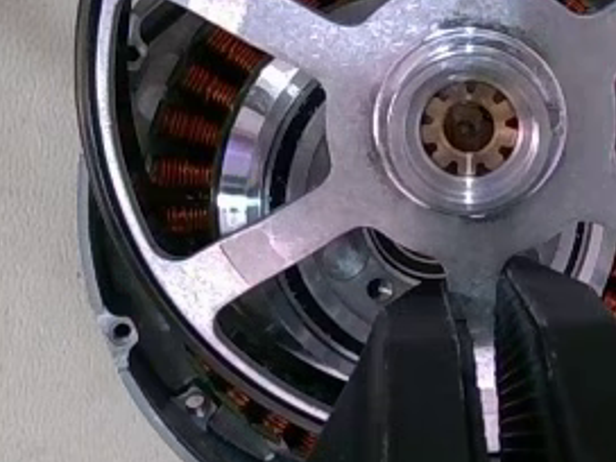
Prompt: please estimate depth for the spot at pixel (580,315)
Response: Approximately 7.9cm.

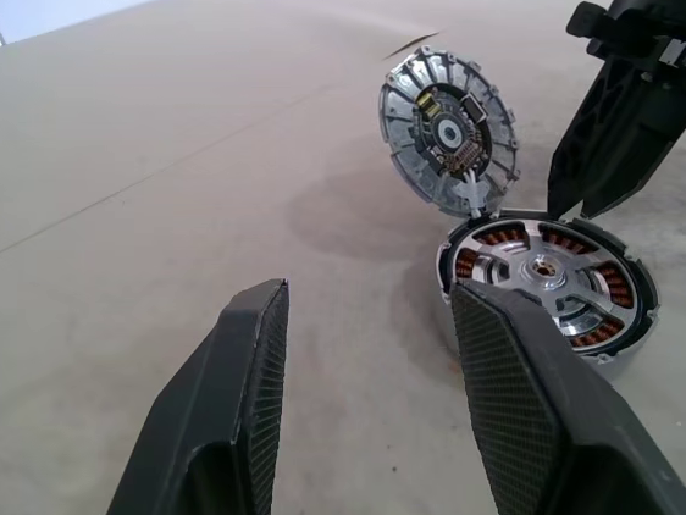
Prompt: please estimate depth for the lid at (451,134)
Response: Approximately 22.8cm.

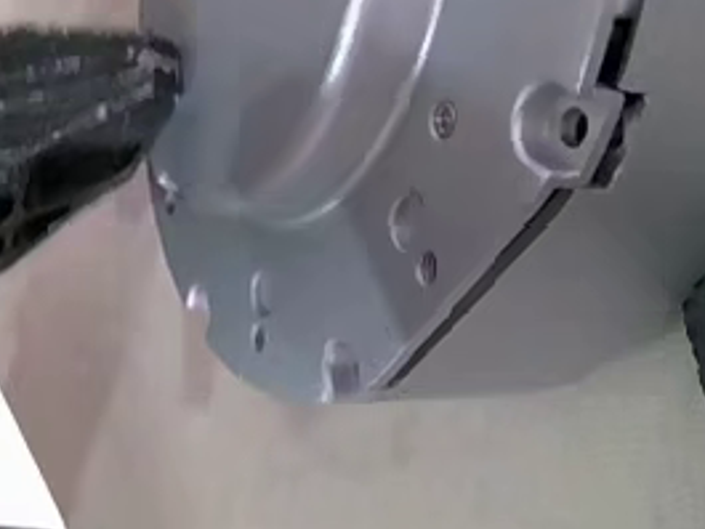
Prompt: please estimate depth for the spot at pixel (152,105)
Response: Approximately 12.4cm.

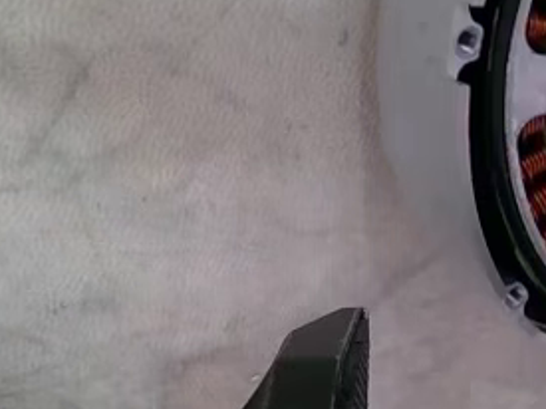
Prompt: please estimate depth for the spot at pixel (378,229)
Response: Approximately 12.4cm.

